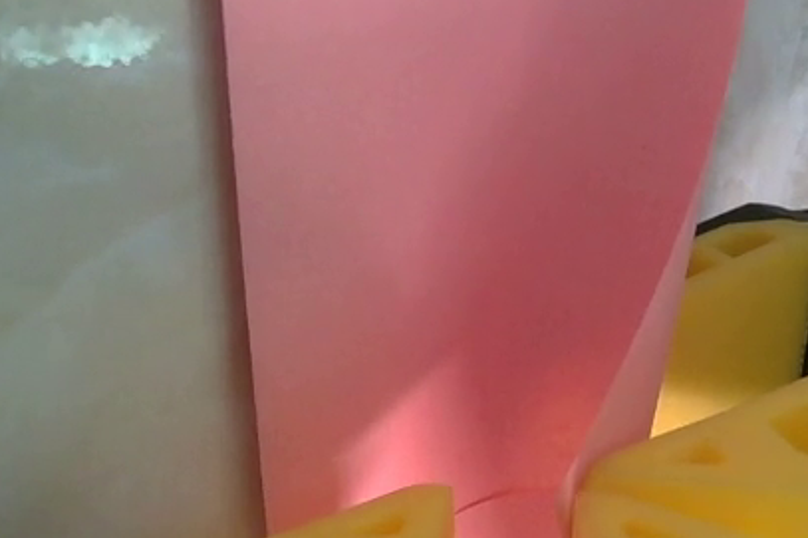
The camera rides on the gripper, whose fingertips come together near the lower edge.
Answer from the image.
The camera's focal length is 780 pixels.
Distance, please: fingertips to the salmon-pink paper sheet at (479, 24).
It's 2.6in.

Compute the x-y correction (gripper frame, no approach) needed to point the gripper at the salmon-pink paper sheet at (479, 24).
Go 0.2in left and 2.0in up.

